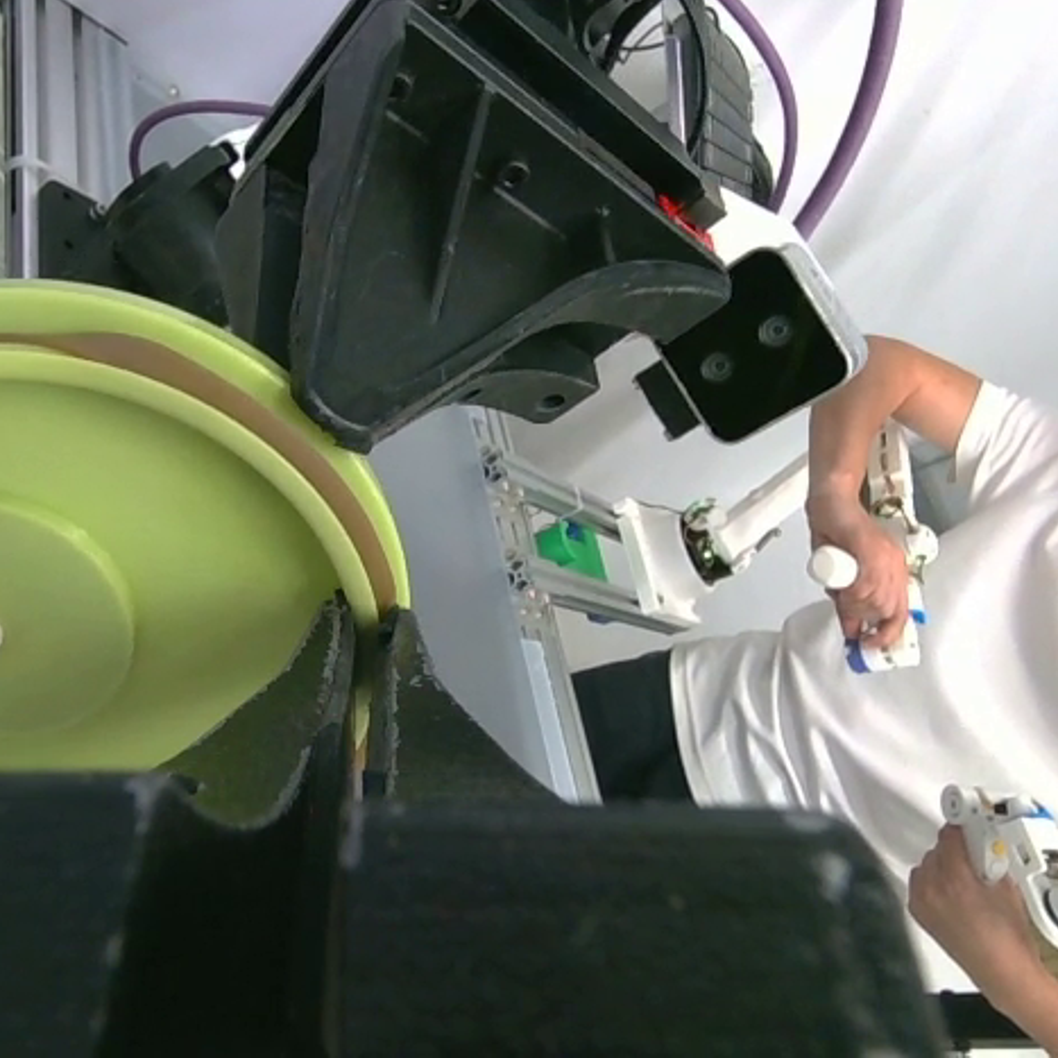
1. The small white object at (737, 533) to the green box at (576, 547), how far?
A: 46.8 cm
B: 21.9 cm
B
